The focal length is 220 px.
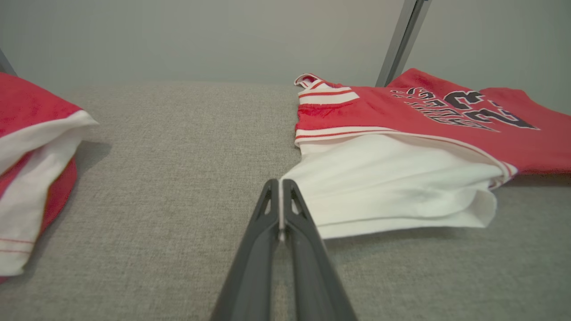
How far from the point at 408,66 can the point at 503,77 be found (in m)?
0.284

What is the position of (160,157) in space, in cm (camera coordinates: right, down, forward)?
(-9.8, -1.1, 17.1)

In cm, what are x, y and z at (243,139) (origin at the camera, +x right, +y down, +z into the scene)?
(-3.6, -2.8, 19.3)

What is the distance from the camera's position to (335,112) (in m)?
0.227

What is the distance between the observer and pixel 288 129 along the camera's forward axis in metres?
0.209

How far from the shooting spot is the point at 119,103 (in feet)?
0.792

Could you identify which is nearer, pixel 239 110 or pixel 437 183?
pixel 437 183

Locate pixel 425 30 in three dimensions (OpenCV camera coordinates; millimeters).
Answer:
(347, -350, 516)

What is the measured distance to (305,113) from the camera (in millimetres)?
226

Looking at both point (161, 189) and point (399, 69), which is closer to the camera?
point (161, 189)

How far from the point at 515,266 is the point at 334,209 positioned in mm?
111

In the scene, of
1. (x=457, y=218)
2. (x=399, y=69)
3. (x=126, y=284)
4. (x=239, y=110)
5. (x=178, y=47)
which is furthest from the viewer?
(x=399, y=69)

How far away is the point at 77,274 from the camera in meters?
0.107

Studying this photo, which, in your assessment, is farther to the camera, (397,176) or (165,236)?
(397,176)

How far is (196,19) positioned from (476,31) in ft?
2.202

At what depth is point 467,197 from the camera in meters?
0.141

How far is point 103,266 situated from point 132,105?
0.192 meters

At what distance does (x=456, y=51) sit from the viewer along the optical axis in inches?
21.44

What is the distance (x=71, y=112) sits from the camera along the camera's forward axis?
0.482 feet

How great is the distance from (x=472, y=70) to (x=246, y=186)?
745mm

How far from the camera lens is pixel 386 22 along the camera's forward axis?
0.496 metres

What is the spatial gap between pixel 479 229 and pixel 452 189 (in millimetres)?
31

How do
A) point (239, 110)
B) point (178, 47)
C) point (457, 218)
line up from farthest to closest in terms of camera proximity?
1. point (178, 47)
2. point (239, 110)
3. point (457, 218)
